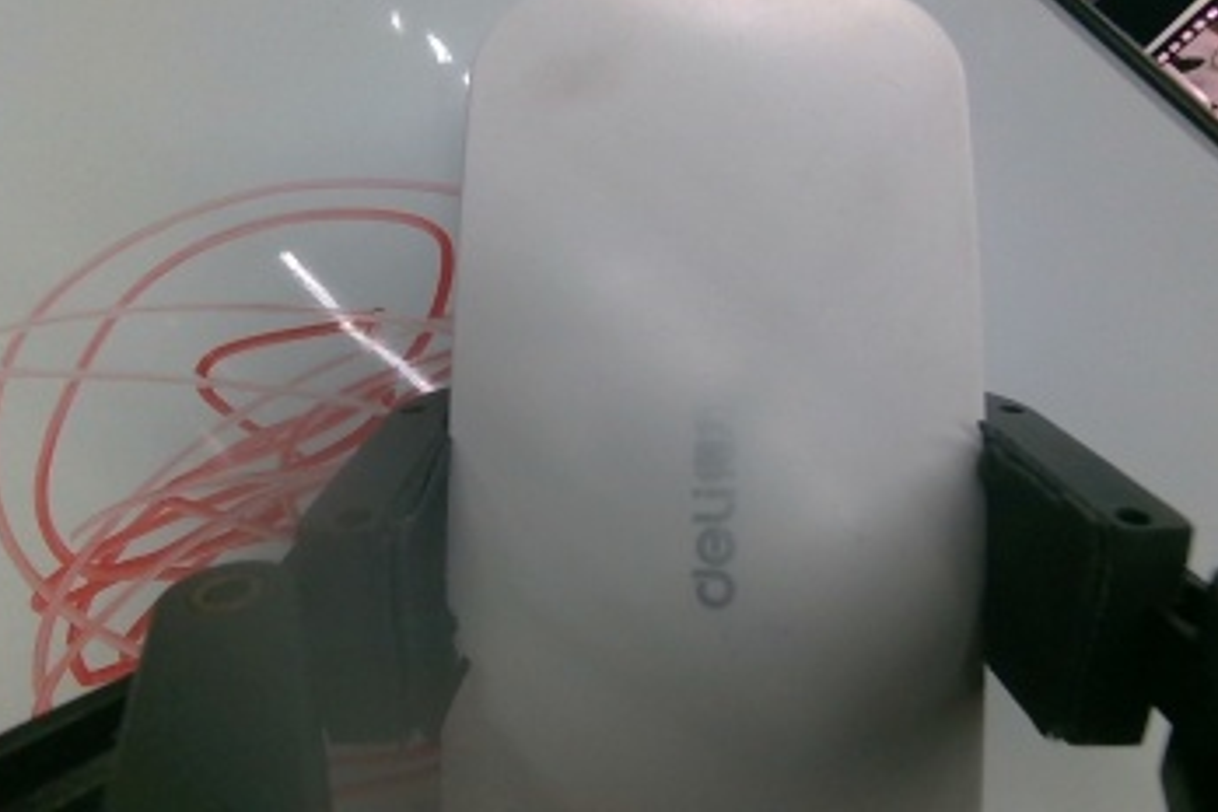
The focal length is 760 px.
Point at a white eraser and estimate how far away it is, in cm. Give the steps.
Pixel: (719, 505)
Opposite edges: (456, 397), (981, 397)
Size in pixels = 981 − 456 = 525 px
Actual size ≈ 5.9 cm
Depth = focal length × actual size ÷ size in pixels = 760 × 5.9 ÷ 525 = 8.5 cm
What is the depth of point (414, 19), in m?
0.119
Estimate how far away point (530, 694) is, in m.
0.084
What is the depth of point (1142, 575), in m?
0.068
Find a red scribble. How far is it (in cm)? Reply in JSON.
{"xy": [218, 505], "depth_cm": 11.4}
